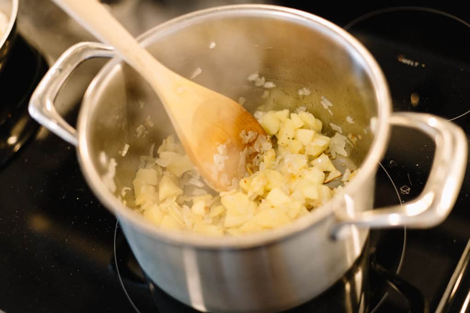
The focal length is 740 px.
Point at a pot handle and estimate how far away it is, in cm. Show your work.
Position in the image: (433, 186)
Opposite edges: (340, 237), (462, 130)
Apparent size = sqrt((462 - 340)**2 + (237 - 130)**2) = 162 px
True size ~ 9.5 cm
Depth = focal length * true size / apparent size = 740 * 9.5 / 162 = 43.4 cm
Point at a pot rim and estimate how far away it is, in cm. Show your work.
Position in the image: (267, 234)
Opposite edges: (89, 182), (387, 86)
Apparent size = sqrt((387 - 89)**2 + (182 - 86)**2) = 313 px
True size ~ 19.6 cm
Depth = focal length * true size / apparent size = 740 * 19.6 / 313 = 46.3 cm
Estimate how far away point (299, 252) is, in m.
0.447
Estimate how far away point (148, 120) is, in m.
0.607
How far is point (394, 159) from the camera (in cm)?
58.4
